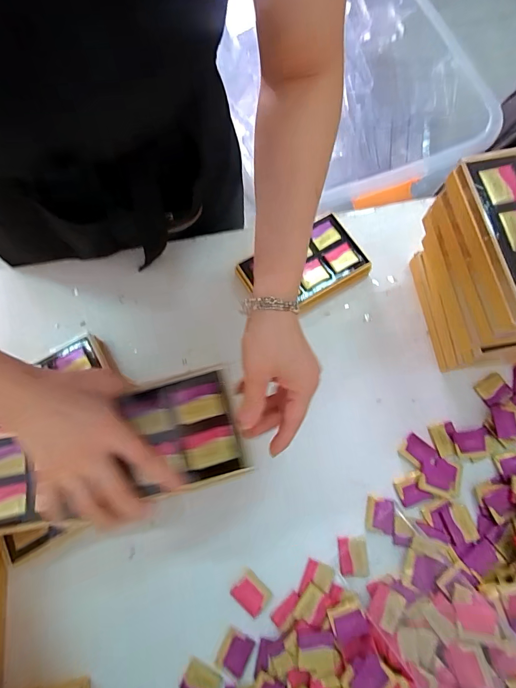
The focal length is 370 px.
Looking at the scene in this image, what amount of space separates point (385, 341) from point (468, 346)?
0.121 m

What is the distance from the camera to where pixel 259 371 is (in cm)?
31.5

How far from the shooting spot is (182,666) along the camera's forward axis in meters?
0.407

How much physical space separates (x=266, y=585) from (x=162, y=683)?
147 mm

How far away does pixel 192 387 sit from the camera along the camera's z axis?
13.71 inches

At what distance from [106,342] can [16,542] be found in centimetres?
25.8

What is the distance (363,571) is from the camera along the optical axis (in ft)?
1.410

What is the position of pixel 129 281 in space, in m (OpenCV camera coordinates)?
(-0.193, -0.093, 0.550)

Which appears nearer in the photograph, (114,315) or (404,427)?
(404,427)

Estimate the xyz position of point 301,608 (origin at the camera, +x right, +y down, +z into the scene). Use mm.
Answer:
(49, 300, 418)

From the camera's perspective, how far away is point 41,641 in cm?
42.0

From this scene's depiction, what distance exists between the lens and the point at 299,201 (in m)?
0.316

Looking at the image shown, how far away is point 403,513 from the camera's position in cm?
44.6

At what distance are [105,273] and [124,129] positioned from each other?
271mm

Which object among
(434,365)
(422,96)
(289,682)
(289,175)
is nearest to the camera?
(289,175)

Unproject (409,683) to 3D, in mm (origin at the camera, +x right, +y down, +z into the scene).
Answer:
(155, 347, 376)

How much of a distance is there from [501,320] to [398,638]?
359 millimetres

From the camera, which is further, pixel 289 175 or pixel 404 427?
pixel 404 427

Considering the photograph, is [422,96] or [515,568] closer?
[515,568]

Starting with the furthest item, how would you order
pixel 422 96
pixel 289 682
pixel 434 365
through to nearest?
pixel 422 96
pixel 434 365
pixel 289 682

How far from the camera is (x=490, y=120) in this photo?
684 mm

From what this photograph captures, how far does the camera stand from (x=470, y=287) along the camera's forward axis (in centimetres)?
37.5

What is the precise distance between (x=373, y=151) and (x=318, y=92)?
50.0cm
